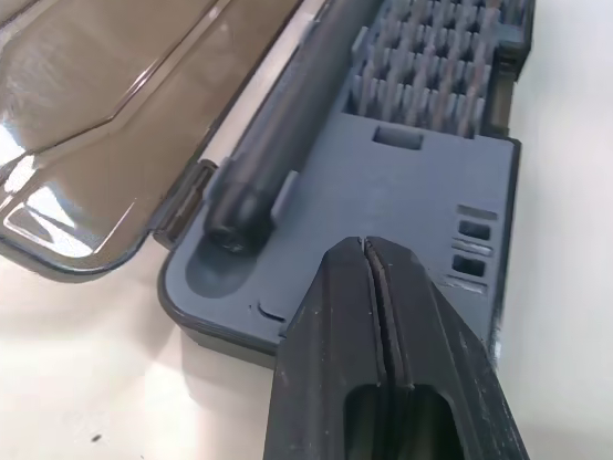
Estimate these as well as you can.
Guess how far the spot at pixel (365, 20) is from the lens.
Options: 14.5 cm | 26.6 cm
14.5 cm
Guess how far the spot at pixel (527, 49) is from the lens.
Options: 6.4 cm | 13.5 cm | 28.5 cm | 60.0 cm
13.5 cm
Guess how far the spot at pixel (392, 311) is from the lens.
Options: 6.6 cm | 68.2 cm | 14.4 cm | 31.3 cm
6.6 cm
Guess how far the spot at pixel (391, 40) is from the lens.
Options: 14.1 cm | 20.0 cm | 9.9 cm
14.1 cm
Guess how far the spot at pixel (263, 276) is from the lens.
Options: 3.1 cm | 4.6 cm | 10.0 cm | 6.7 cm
10.0 cm
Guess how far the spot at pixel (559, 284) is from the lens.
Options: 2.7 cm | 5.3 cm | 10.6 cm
10.6 cm
